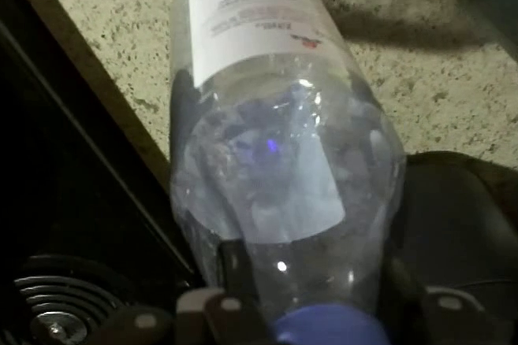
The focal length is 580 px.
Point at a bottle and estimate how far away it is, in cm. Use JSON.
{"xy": [287, 156], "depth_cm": 16.6}
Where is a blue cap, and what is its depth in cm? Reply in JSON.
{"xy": [337, 337], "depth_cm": 13.8}
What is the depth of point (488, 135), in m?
0.505
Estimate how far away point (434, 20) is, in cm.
43.4
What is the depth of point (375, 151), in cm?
16.8
